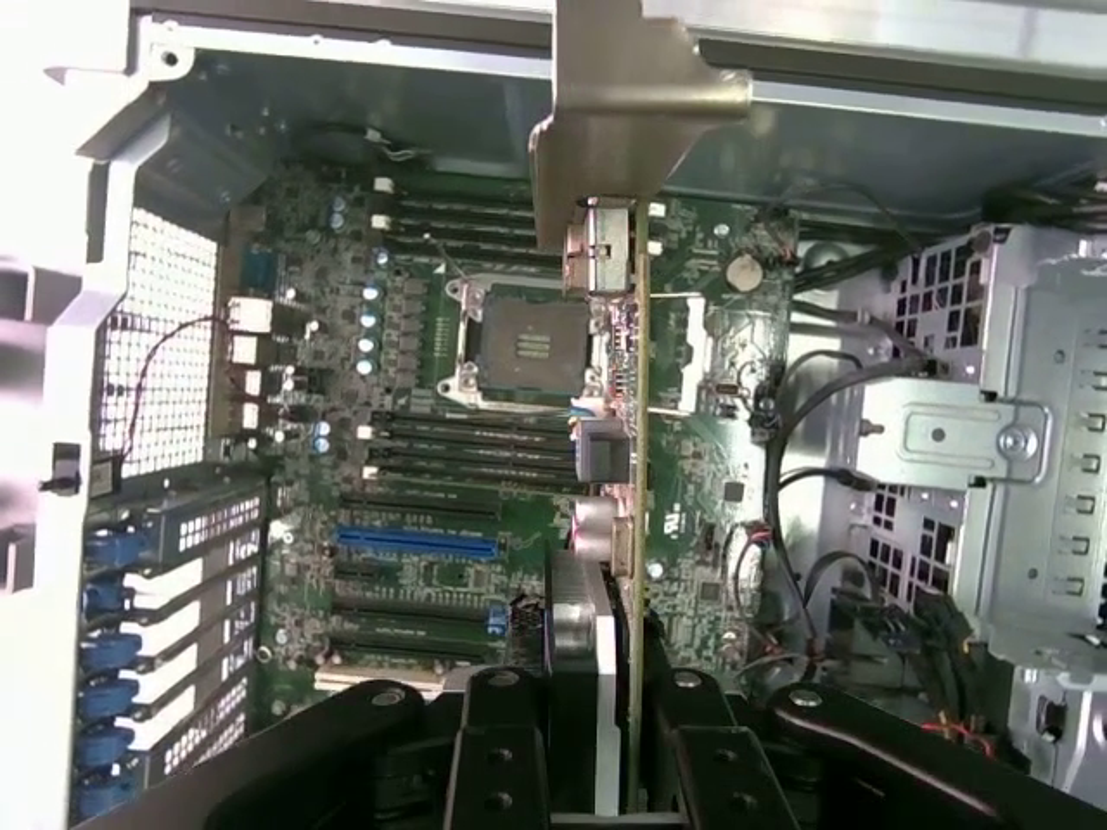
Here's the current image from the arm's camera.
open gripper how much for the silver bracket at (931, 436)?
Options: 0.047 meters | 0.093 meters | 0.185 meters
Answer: 0.047 meters
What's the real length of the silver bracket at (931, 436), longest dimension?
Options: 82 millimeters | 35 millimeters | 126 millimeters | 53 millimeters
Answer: 82 millimeters
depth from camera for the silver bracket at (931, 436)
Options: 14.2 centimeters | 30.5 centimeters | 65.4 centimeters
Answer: 30.5 centimeters
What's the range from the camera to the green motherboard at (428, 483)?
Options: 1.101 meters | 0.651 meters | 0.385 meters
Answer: 0.385 meters
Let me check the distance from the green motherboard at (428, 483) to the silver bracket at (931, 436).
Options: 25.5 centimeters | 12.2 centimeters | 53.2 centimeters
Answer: 25.5 centimeters
